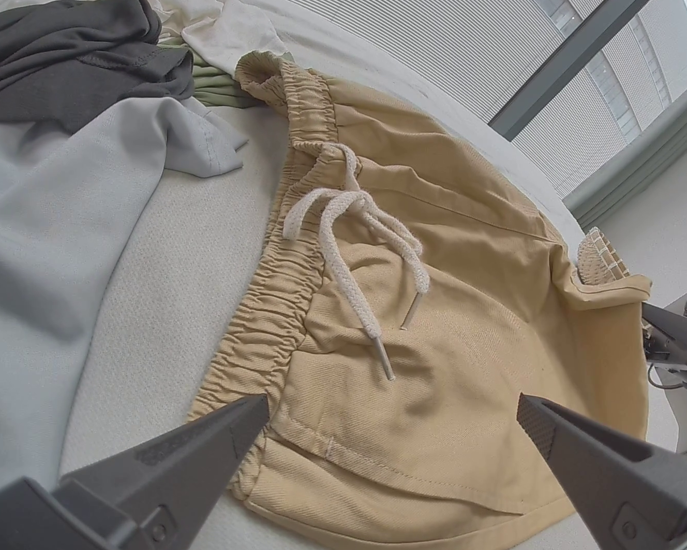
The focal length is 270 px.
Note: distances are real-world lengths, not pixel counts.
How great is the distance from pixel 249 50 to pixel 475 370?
346 mm

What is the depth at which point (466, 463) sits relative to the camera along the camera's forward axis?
108 millimetres

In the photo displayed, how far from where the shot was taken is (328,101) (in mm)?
153

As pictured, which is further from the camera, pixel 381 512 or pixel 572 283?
pixel 572 283

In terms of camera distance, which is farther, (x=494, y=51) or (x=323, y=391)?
(x=494, y=51)

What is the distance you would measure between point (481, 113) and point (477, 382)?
1.435 metres

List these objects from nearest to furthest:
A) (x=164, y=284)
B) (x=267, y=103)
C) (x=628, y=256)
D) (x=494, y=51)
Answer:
(x=164, y=284) → (x=267, y=103) → (x=494, y=51) → (x=628, y=256)

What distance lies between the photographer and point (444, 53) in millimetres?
883

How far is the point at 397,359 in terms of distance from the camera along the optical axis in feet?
0.390

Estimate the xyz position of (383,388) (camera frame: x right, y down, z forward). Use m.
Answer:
(0.017, 0.050, 0.112)

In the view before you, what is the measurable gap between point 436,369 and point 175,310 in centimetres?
12.3

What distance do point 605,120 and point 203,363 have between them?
6.139 ft

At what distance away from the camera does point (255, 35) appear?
0.220 metres

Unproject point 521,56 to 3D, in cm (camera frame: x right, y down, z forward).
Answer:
(78.8, -102.8, 84.1)

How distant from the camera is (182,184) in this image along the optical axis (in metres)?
0.131

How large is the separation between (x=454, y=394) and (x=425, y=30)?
4.233ft

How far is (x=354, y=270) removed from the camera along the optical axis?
140 mm

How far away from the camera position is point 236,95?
19.3 centimetres

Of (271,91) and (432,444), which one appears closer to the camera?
(432,444)

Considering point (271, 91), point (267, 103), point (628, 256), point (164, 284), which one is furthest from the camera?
point (628, 256)

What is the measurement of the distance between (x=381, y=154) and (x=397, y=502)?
7.38 inches

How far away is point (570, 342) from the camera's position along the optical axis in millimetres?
218

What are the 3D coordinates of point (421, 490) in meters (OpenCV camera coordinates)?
(0.030, 0.092, 0.092)
